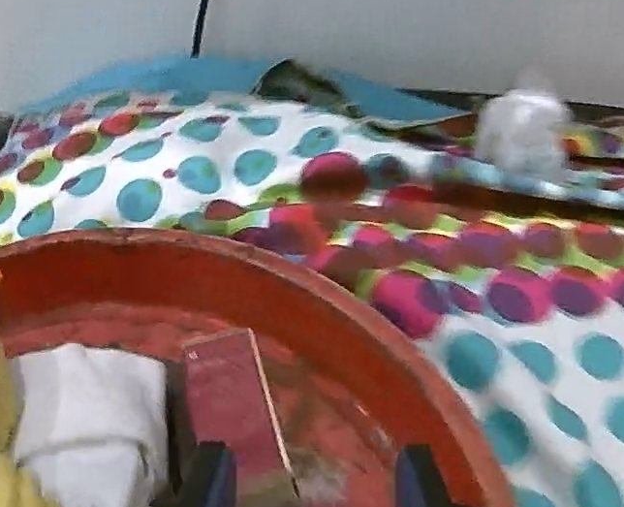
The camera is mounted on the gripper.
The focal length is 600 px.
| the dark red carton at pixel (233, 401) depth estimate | 8 inches |
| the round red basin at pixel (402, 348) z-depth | 8 inches |
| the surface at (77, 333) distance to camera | 10 inches |
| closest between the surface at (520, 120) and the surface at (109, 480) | the surface at (109, 480) |
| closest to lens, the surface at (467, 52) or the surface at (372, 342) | the surface at (372, 342) |
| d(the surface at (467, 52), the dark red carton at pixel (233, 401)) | 11 inches |
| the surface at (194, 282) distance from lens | 10 inches |
